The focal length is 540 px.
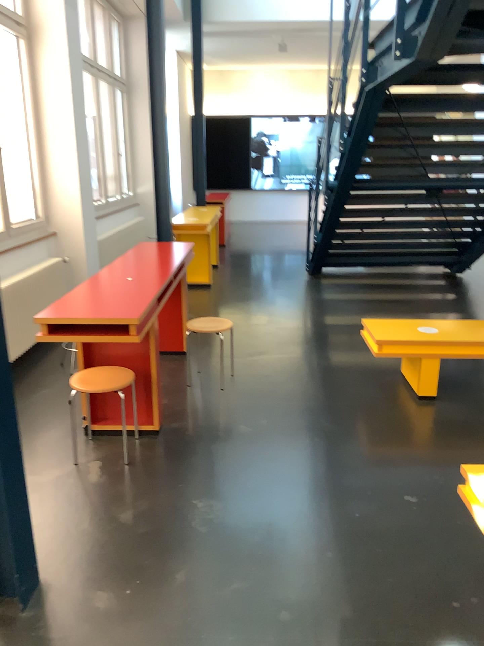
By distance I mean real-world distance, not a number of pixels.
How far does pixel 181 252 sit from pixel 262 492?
216cm

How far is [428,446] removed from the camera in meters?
3.10

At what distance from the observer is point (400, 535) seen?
2371 millimetres

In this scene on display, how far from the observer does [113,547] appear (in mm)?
2303

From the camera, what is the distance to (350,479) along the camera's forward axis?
279 cm

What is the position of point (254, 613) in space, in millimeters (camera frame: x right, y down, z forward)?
(50, 1089, 1965)

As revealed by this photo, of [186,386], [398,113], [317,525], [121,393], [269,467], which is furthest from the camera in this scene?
[398,113]

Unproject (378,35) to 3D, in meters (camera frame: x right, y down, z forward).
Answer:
(0.94, -1.91, 3.66)

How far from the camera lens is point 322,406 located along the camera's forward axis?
3.62m

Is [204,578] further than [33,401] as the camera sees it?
No

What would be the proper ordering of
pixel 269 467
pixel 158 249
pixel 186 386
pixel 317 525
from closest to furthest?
1. pixel 317 525
2. pixel 269 467
3. pixel 186 386
4. pixel 158 249

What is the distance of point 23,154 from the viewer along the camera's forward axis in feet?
15.1

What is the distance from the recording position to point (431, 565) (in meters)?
2.19

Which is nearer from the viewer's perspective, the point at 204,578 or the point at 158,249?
the point at 204,578

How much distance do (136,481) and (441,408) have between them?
6.87 ft

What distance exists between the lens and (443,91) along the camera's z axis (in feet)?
13.7

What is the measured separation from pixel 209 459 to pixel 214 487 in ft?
0.90

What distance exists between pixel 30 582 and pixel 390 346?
2.58 metres

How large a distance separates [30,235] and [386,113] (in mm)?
3283

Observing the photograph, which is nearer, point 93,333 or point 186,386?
point 93,333

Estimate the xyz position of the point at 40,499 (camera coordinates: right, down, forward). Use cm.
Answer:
(-98, 90, 263)

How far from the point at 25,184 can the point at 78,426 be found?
2.44m

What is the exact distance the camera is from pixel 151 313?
2.72 meters
